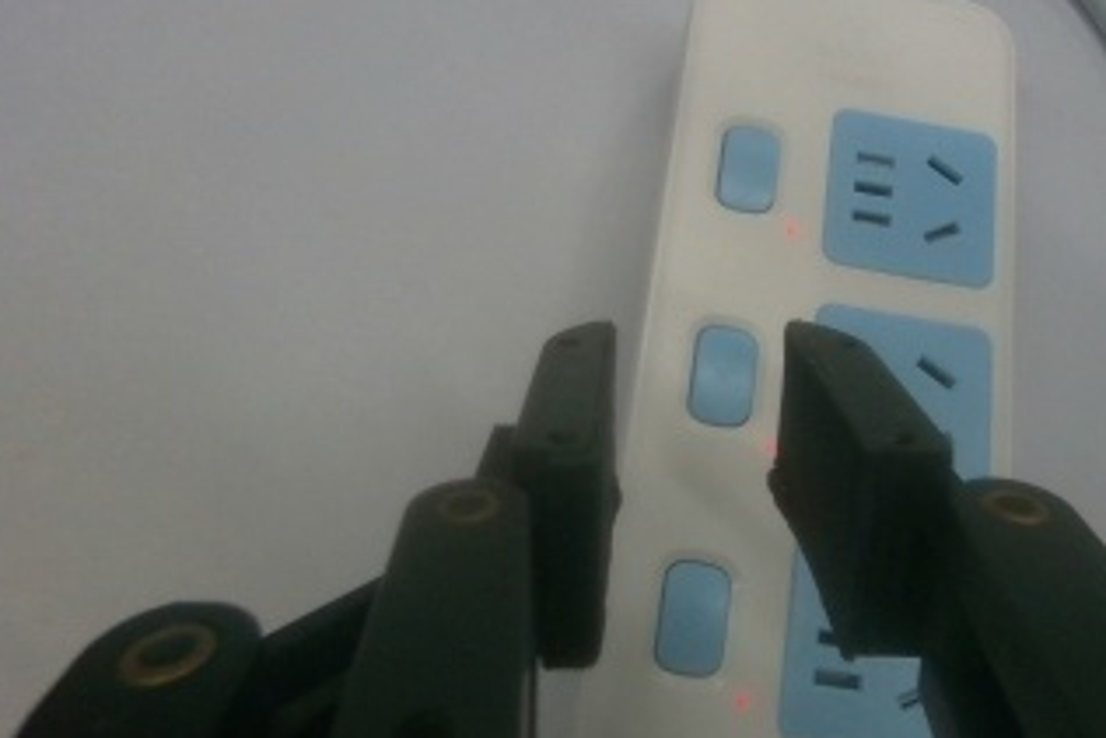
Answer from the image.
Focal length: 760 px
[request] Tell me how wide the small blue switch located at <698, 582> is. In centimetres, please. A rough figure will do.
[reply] ~1cm.
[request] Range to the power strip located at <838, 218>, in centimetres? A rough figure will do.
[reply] ~15cm.
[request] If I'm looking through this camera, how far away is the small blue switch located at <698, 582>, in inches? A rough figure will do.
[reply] ~5in.
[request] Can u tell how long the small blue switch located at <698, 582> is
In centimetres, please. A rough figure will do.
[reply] ~2cm.
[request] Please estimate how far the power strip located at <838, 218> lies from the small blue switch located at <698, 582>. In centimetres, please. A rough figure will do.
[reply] ~7cm.
